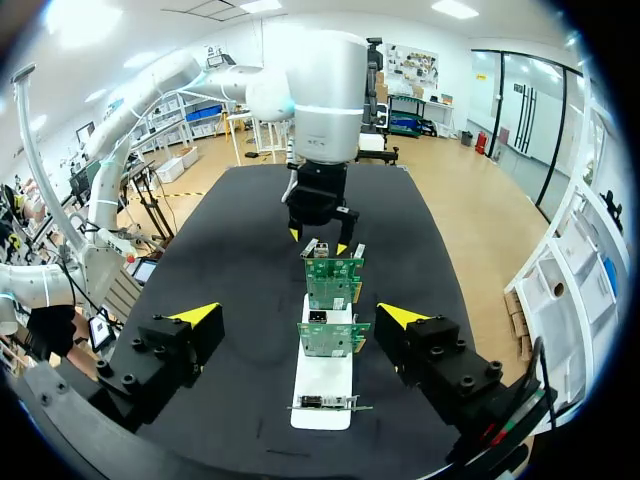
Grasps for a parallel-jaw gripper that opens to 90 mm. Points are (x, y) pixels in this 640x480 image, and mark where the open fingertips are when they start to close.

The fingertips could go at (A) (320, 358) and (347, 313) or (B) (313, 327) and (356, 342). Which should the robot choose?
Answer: A

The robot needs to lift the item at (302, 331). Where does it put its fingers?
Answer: [[330, 313], [330, 358]]

